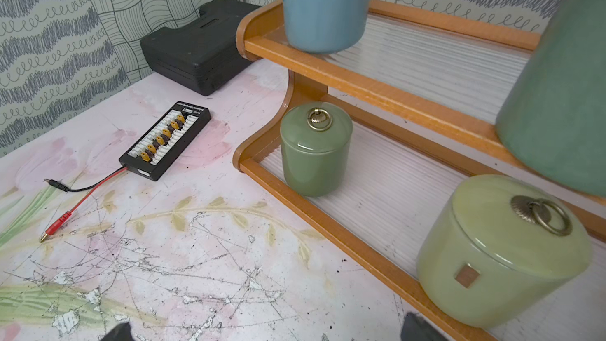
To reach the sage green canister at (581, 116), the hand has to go right.
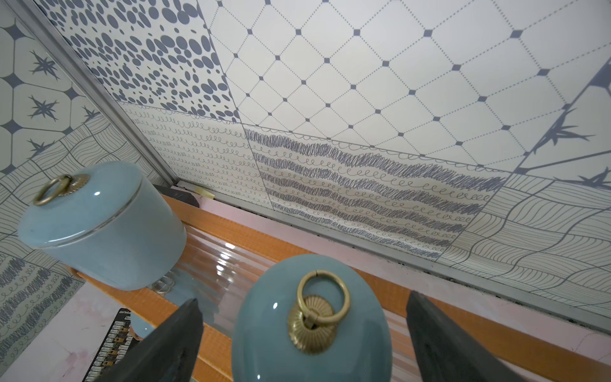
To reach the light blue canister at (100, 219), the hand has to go left.
